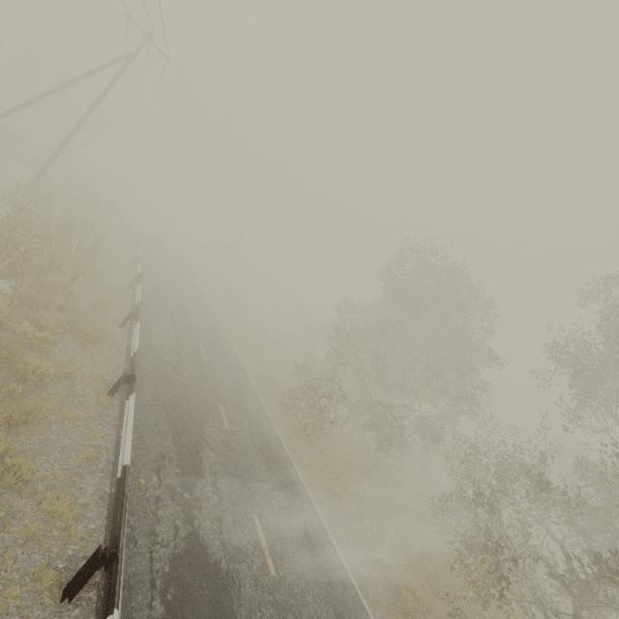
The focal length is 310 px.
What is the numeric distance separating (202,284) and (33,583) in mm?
31974

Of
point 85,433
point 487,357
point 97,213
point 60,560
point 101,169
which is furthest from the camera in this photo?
point 101,169

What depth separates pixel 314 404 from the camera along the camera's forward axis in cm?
1753

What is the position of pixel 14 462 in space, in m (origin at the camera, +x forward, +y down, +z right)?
(5.27, 2.61, -5.03)

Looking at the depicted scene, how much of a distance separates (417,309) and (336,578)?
1470 centimetres

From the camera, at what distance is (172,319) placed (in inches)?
685

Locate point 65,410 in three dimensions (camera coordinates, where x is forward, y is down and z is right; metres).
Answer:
(7.26, 2.37, -5.73)

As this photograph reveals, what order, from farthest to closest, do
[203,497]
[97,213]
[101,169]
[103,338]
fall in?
1. [101,169]
2. [97,213]
3. [103,338]
4. [203,497]

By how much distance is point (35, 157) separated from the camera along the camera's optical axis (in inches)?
1162

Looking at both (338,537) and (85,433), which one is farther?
(338,537)

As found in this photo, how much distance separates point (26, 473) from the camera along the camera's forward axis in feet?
18.6

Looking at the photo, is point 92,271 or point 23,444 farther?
point 92,271

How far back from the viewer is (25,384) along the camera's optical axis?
23.9 feet

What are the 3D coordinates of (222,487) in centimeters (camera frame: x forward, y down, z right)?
(860, 496, -241)

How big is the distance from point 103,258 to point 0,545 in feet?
57.4

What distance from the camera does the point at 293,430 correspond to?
16.4 m

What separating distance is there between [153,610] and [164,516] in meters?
1.74

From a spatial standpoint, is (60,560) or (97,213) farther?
(97,213)

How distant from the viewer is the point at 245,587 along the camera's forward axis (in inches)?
256

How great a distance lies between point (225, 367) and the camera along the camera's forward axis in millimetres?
16969

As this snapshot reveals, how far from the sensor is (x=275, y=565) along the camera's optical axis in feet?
24.8
